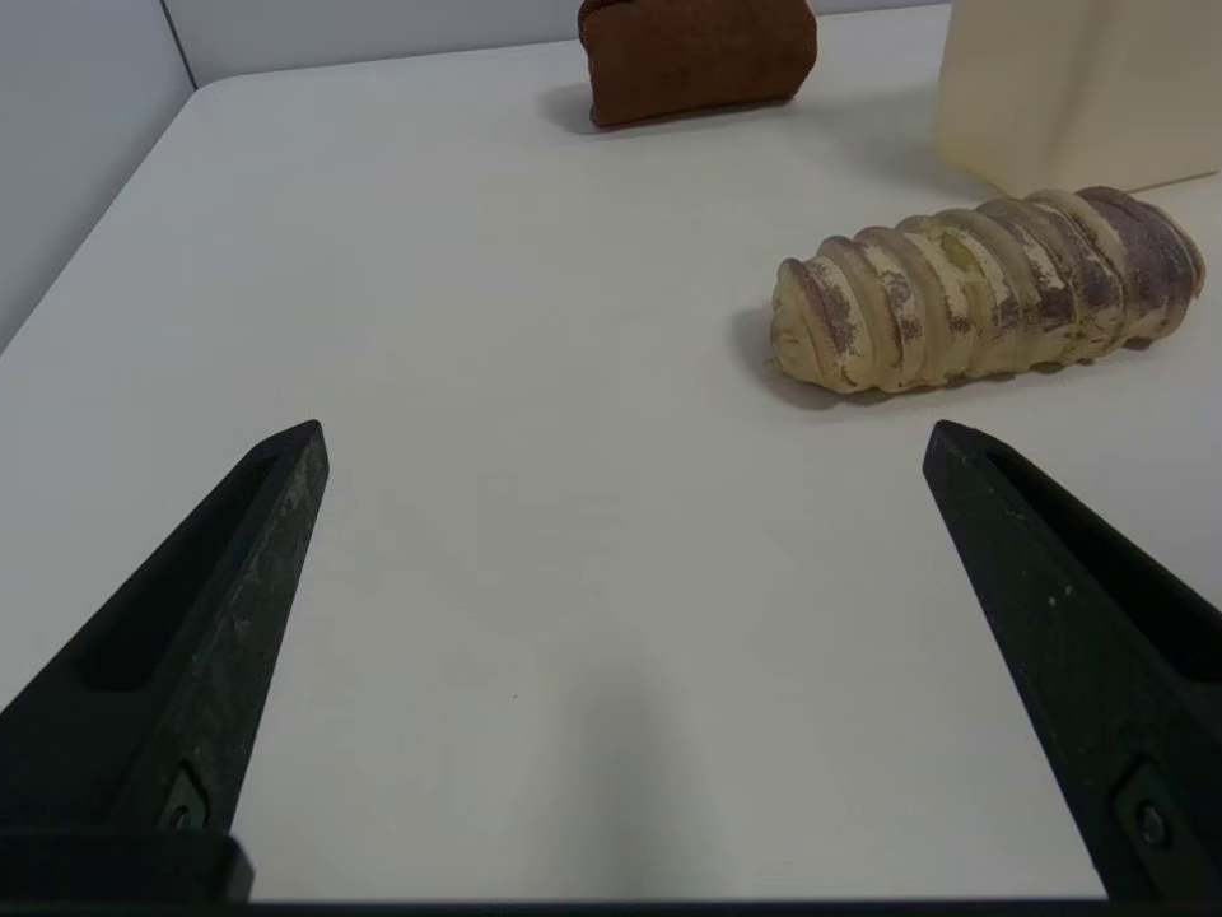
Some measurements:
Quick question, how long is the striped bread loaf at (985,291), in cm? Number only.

15.0

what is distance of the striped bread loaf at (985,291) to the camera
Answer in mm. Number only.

269

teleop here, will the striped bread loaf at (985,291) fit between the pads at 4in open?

yes

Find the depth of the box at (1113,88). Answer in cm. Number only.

32.4

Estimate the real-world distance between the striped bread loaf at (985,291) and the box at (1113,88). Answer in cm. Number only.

13.5

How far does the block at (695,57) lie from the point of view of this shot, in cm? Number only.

44.2

